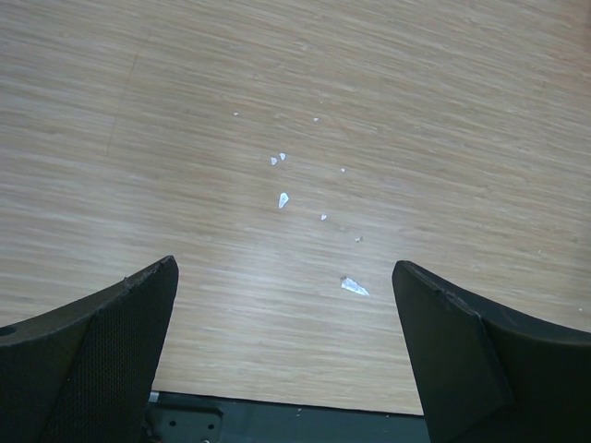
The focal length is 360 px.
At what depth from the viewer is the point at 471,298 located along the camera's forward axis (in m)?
0.102

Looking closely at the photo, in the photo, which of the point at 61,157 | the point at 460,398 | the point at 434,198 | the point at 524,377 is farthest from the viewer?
the point at 434,198

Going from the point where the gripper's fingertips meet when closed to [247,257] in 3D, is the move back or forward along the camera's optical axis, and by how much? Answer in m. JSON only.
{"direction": "forward", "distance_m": 0.228}

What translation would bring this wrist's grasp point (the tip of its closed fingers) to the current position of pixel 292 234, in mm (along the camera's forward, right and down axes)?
(233, -1, -6)

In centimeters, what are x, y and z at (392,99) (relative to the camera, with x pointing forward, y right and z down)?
(38.4, 10.3, -13.2)

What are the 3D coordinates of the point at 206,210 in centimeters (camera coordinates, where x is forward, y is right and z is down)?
(36.5, -9.1, -1.3)

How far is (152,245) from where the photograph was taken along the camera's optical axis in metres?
0.360

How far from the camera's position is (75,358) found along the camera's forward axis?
78mm

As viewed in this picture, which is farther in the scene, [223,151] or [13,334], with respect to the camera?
[223,151]

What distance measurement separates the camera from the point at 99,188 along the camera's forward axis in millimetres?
346

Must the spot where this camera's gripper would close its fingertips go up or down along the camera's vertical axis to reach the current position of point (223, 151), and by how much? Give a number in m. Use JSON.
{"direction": "up", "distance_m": 0.090}

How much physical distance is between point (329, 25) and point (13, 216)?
0.358 metres

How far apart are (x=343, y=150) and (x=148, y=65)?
0.208 meters

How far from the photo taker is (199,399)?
385 millimetres

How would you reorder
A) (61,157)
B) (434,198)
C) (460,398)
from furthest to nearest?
(434,198), (61,157), (460,398)

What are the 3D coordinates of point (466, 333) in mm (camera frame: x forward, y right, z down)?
(91, 43, 28)

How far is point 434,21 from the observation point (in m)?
0.383

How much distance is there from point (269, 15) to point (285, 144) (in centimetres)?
12.7

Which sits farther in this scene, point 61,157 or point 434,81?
point 434,81

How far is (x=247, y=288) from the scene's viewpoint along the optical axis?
38.1cm

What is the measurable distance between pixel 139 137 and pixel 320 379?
319 mm

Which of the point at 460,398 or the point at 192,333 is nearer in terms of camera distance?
the point at 460,398

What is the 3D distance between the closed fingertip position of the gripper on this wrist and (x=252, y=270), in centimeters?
23.7

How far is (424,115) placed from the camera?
392 mm

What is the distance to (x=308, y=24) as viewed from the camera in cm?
36.2

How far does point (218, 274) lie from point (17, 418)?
0.313 m

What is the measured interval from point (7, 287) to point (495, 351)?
0.415 m
